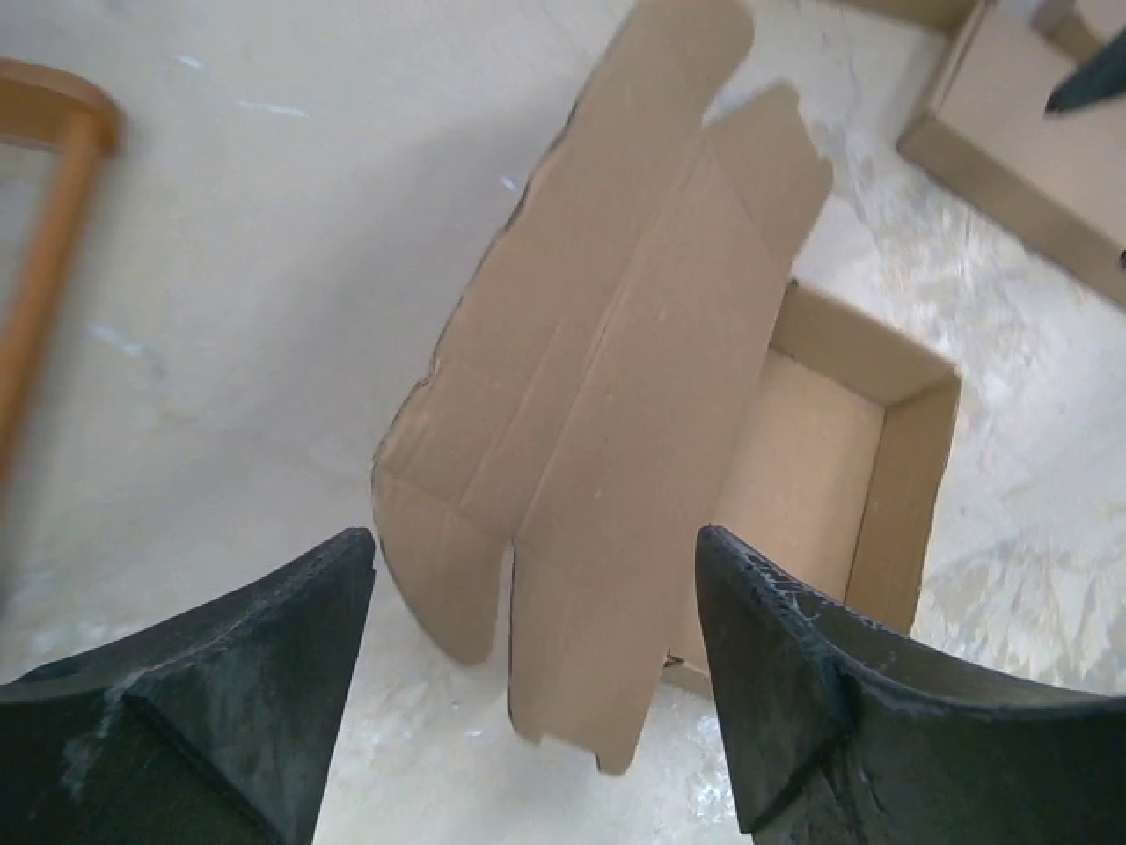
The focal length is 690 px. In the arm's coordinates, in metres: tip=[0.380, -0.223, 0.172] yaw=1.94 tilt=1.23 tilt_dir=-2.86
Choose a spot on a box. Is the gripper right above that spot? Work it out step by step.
Box: at (584, 414)
Where the gripper would land: (504, 578)
Offset right in the image ≈ 0.024 m
Offset up in the image ≈ 0.050 m
Image right, in the arm's axes = (cos(yaw), sin(yaw)) = (cos(1.94), sin(1.94)) = (-0.361, 0.933)
Image up, in the arm's axes = (-sin(yaw), cos(yaw)) = (-0.933, -0.361)
Move = offset right · image right + offset up · image up = 0.024 · (-0.361, 0.933) + 0.050 · (-0.933, -0.361) = (-0.055, 0.004) m
Goal = tip + move = (0.380, -0.223) + (-0.055, 0.004) = (0.325, -0.219) m
Length of the move = √((-0.055)² + 0.004²) = 0.055 m
Lined up (within 0.02 m)? 0.055 ≥ 0.02, so no
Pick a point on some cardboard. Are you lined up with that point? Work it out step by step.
Cardboard: at (1042, 175)
Where the gripper would land: (504, 578)
Offset right in the image ≈ 0.333 m
Offset up in the image ≈ 0.267 m
Image right, in the arm's axes = (cos(yaw), sin(yaw)) = (cos(1.94), sin(1.94)) = (-0.361, 0.933)
Image up, in the arm's axes = (-sin(yaw), cos(yaw)) = (-0.933, -0.361)
Move = offset right · image right + offset up · image up = 0.333 · (-0.361, 0.933) + 0.267 · (-0.933, -0.361) = (-0.369, 0.214) m
Goal = tip + move = (0.380, -0.223) + (-0.369, 0.214) = (0.011, -0.009) m
Length of the move = √((-0.369)² + 0.214²) = 0.427 m
Lined up (within 0.02 m)? 0.427 ≥ 0.02, so no
